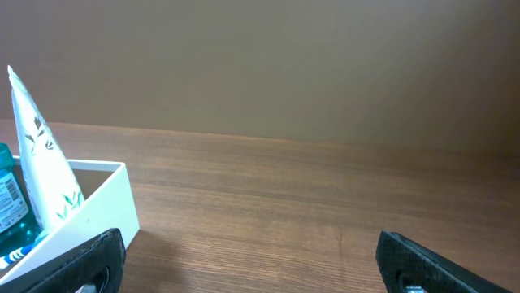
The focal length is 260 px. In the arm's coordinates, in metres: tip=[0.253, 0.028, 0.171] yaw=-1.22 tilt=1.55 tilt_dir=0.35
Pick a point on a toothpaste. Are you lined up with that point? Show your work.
Toothpaste: at (57, 198)
Where the gripper would land if lowered straight down: below the image
Error right in the image ≈ -0.195 m
Error up in the image ≈ 0.136 m
Image right, in the arm's axes = (cos(yaw), sin(yaw)) = (cos(-1.22), sin(-1.22)) = (0.344, -0.939)
Image up, in the arm's axes = (-sin(yaw), cos(yaw)) = (0.939, 0.344)
Move = error right * image right + error up * image up = -0.195 * (0.344, -0.939) + 0.136 * (0.939, 0.344) = (0.061, 0.230) m
New position = tip + move = (0.253, 0.028) + (0.061, 0.230) = (0.314, 0.258) m
Length of the move = sqrt(0.061^2 + 0.230^2) = 0.238 m
Lined up (within 0.02 m)? 0.238 >= 0.02, so no
